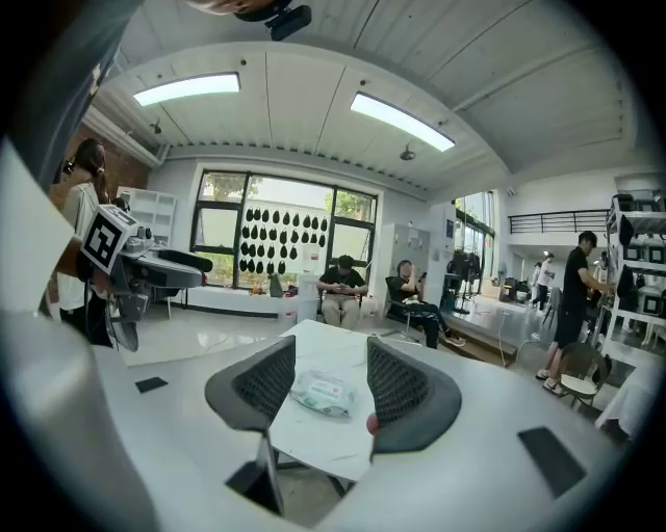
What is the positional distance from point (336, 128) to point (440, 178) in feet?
7.082

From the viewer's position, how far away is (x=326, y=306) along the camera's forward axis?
1961 millimetres

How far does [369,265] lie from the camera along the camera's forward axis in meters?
3.236

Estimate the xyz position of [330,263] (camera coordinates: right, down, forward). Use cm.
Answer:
(-5.8, 3.1, 305.7)

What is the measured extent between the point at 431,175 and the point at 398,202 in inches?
33.71

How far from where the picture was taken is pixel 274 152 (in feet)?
7.298

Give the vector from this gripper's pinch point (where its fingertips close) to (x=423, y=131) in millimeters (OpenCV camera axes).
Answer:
(919, -1384, 1086)

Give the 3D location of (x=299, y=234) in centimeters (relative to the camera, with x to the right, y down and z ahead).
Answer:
(-64.1, -51.7, 288.3)

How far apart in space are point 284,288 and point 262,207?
158.1cm

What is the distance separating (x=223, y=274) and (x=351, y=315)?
2.428 meters

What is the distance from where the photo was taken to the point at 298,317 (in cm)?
238.7

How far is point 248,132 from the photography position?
176.5 centimetres

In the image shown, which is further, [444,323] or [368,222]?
[368,222]

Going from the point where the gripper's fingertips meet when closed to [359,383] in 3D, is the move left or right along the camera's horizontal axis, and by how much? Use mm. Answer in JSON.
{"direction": "right", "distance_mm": 98}

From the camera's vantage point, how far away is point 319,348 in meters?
0.670

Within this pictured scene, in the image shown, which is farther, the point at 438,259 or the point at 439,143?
the point at 438,259

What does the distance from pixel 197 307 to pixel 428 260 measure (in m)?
4.333

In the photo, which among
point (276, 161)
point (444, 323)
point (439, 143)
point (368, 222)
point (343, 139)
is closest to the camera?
point (439, 143)

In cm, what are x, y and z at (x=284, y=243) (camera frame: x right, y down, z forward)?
(-90.4, -33.8, 283.1)

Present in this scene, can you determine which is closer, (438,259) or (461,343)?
(461,343)

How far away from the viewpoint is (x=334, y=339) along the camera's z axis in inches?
30.19

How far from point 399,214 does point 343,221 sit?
117.6 centimetres

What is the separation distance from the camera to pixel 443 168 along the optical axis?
215.0 cm

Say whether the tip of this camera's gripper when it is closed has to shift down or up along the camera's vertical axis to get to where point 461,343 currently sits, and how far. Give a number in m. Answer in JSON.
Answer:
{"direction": "down", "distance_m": 0.923}

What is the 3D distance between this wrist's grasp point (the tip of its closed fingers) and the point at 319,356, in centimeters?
61.4

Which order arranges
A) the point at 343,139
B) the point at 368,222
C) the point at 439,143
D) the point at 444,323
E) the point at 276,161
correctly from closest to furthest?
the point at 439,143, the point at 444,323, the point at 343,139, the point at 276,161, the point at 368,222

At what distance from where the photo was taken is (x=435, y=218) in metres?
3.351
